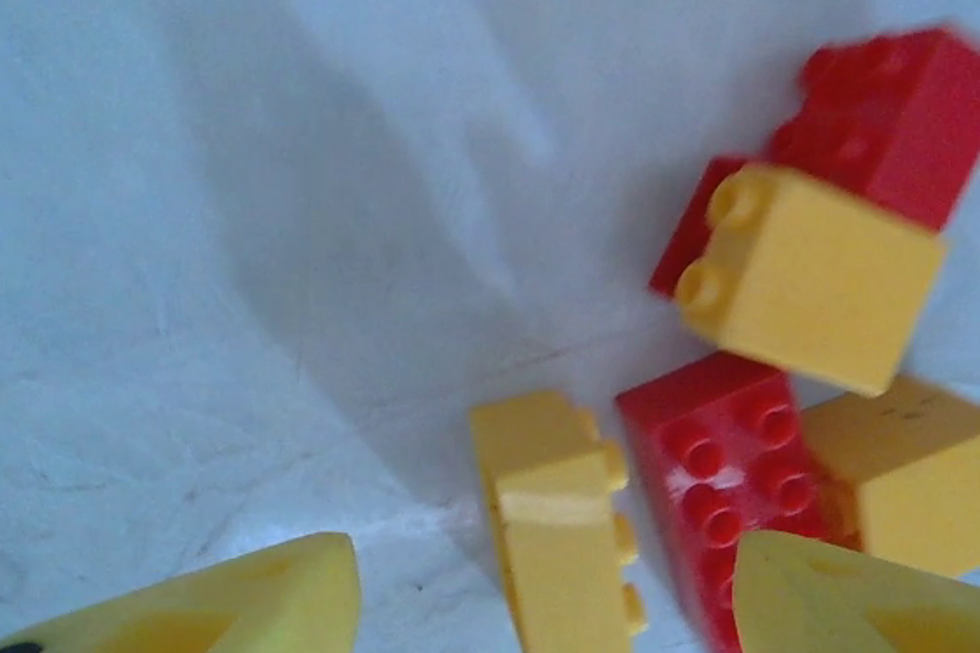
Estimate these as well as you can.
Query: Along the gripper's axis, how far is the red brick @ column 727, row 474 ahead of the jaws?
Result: It's 40 mm.
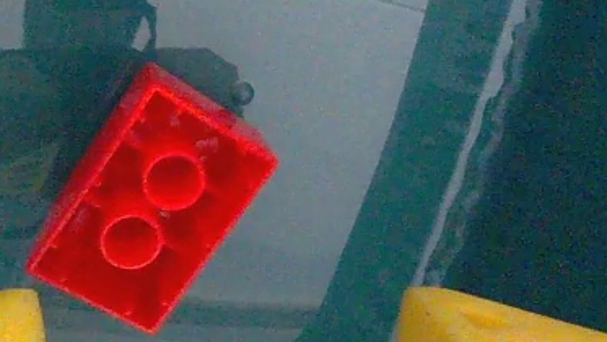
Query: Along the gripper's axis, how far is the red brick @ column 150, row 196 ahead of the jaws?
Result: It's 40 mm.
